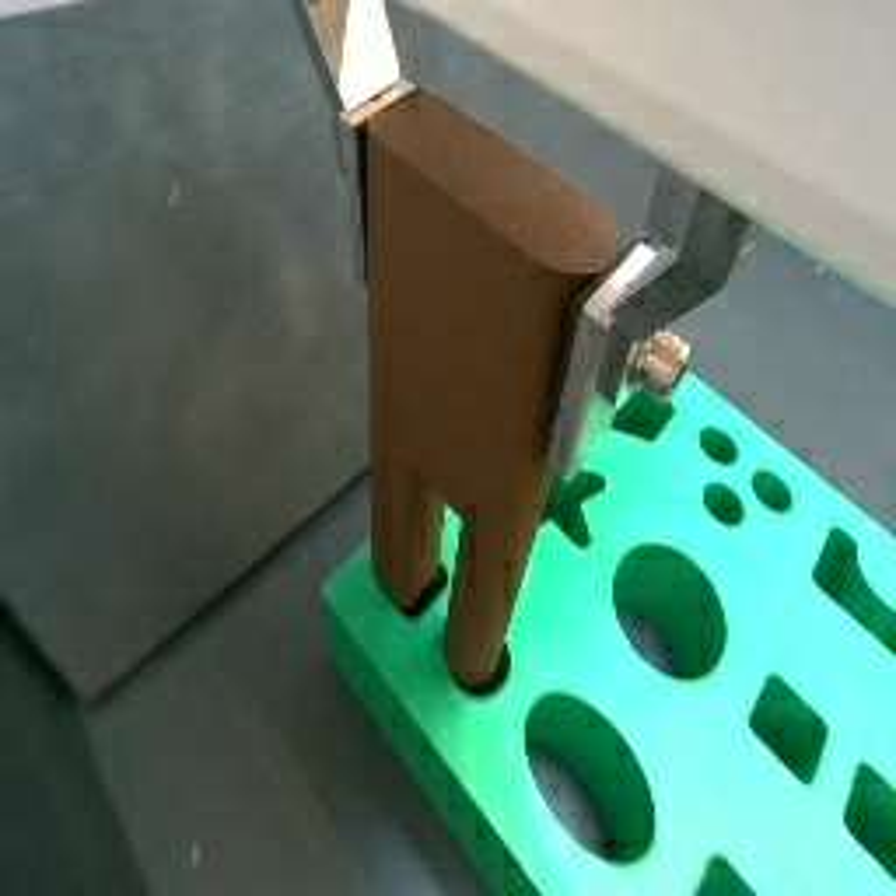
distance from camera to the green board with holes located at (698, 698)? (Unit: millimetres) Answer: 233 mm
